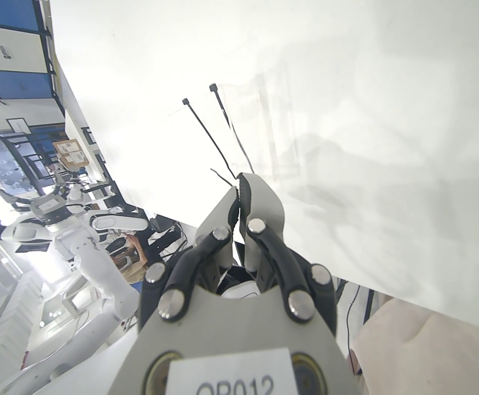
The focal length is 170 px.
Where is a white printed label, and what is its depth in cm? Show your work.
Position in the image: (258, 372)
Endpoints: (168, 371), (293, 371)
Size in the image = 293 - 168 = 125 px
Actual size: about 3.3 cm
Distance from the camera = focal length * actual size / size in the image = 170 * 3.3 / 125 = 4.5 cm
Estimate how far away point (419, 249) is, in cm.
11.2
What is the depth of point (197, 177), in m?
0.283
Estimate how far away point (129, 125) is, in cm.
38.9
